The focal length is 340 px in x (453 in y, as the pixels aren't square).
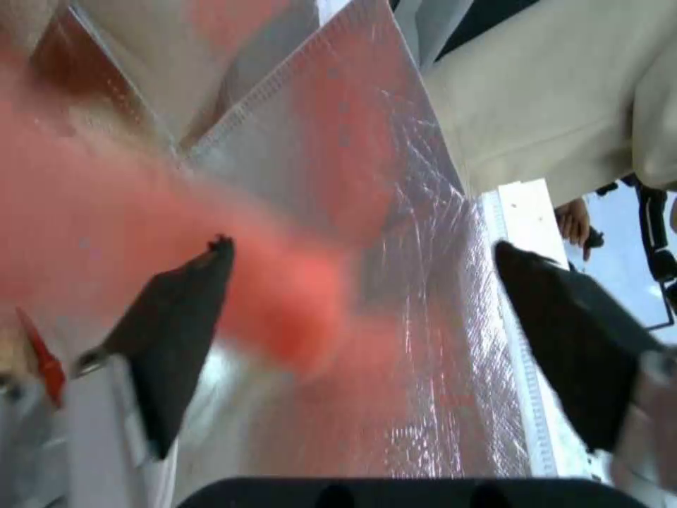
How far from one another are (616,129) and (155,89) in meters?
0.77

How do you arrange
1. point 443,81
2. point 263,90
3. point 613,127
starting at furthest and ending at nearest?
point 443,81 > point 613,127 > point 263,90

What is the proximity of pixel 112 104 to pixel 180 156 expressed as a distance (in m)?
0.06

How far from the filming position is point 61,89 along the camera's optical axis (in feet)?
0.84

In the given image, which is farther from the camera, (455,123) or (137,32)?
(455,123)

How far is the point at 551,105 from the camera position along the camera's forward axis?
26.05 inches

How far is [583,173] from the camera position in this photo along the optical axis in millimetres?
689

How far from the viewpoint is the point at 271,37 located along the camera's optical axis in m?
0.20

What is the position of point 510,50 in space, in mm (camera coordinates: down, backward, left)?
(-322, -707, -353)

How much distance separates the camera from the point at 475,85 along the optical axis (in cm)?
72.9

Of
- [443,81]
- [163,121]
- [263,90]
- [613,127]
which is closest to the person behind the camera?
[263,90]

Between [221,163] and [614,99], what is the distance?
0.71 meters

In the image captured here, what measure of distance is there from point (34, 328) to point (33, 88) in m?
0.13

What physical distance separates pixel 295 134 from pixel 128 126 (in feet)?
0.48

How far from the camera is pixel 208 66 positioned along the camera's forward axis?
22.5 cm

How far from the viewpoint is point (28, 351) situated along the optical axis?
8.86 inches

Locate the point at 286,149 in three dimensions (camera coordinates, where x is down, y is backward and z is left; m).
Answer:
(-0.054, -0.232, 0.036)

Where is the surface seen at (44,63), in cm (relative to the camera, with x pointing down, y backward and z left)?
(-10.5, -24.5, 21.4)

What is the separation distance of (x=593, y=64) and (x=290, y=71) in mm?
680

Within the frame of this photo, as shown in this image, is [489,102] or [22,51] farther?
[489,102]

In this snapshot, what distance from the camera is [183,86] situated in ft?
0.78

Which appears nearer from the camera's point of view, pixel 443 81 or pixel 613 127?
pixel 613 127

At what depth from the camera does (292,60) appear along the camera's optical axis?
20.0 centimetres
